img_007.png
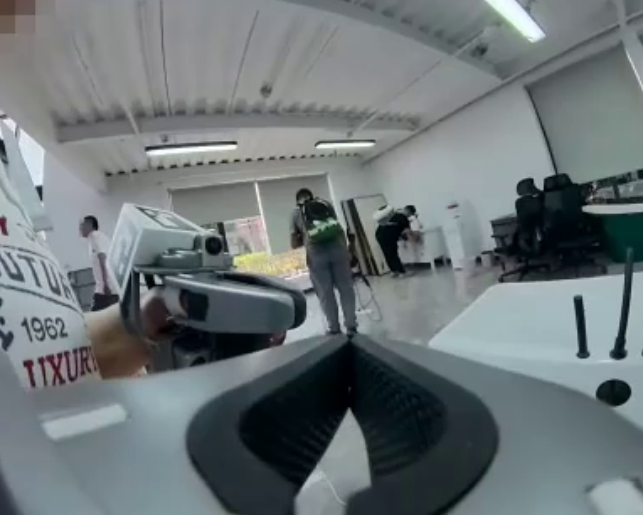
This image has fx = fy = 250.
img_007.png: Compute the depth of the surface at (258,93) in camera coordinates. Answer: about 2.53 m
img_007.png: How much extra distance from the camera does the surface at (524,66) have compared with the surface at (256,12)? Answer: about 0.76 m
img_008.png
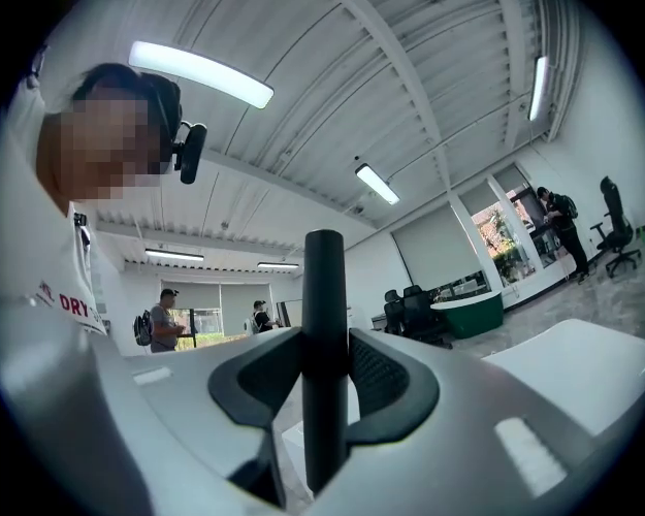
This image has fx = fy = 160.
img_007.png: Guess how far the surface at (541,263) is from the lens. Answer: about 2.49 m
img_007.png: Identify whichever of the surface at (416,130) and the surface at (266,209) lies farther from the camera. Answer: the surface at (266,209)
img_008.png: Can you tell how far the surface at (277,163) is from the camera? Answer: about 1.69 m
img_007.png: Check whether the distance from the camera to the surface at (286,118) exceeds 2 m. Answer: yes
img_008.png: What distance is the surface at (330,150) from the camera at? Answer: about 1.67 m
